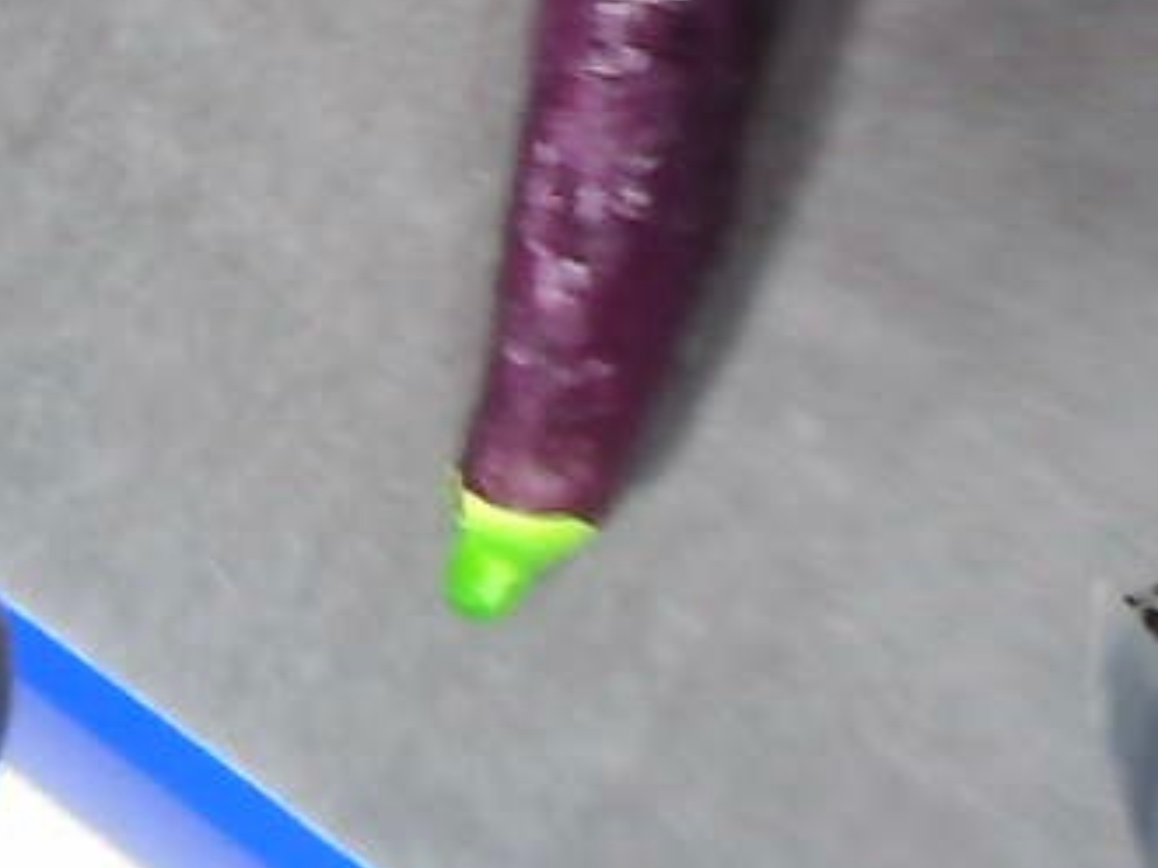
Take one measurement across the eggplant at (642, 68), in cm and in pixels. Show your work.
True size ≈ 3.4 cm
Edges: (532, 55), (761, 82)
Apparent size = sqrt((761 - 532)^2 + (82 - 55)^2) = 231 px
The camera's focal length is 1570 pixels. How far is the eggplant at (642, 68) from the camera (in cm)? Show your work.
Distance from the camera = focal length * true size / apparent size = 1570 * 3.4 / 231 = 23.1 cm
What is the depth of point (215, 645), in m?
0.296
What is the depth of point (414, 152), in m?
0.268
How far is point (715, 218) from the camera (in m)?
0.235
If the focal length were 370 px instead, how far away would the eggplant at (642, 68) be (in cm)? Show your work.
Distance from the camera = focal length * true size / apparent size = 370 * 3.4 / 231 = 5.4 cm
